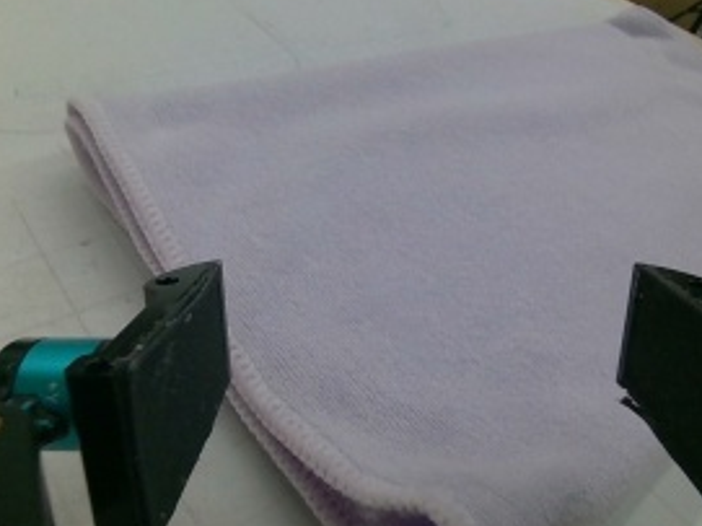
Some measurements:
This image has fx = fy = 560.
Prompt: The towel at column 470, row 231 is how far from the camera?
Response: 19.0 centimetres

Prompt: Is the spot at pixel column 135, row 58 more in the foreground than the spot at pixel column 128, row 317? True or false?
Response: false

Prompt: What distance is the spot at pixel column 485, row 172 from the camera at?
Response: 21.6 centimetres

